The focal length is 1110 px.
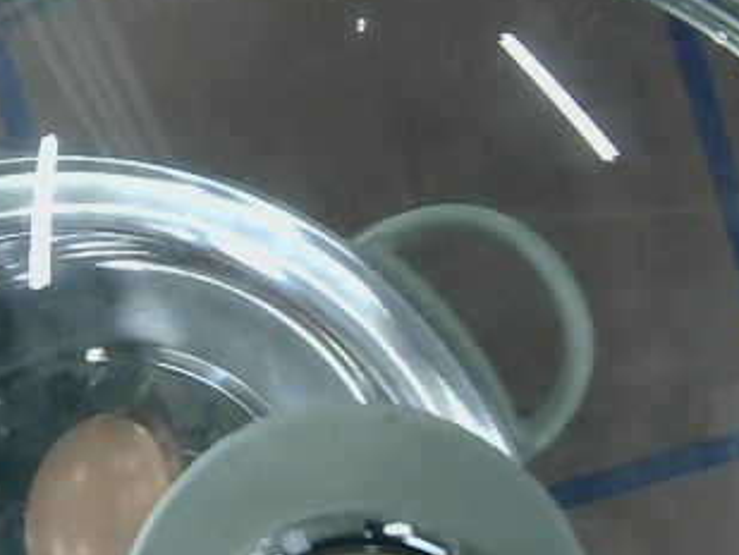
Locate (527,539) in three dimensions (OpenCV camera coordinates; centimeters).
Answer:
(2.4, 3.9, 16.7)

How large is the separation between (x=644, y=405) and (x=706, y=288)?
49mm

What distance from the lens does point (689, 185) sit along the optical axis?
418 mm

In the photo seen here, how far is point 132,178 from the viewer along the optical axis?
0.784 ft

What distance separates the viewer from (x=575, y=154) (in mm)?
415

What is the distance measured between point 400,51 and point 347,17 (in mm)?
23

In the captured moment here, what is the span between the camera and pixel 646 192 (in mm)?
418

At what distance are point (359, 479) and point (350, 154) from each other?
0.257 meters

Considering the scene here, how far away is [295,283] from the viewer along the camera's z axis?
10.19 inches

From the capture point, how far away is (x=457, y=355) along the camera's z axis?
0.851ft

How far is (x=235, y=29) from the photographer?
0.393 meters

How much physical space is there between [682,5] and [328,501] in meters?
0.114

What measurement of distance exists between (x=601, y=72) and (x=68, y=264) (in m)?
0.236

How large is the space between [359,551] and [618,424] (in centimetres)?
28.9

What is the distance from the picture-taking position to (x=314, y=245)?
25.7 cm

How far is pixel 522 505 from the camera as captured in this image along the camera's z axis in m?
0.168

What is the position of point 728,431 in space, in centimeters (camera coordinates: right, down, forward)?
(13.2, 5.7, 41.9)

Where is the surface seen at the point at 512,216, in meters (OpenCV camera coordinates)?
(0.053, -0.022, 0.414)
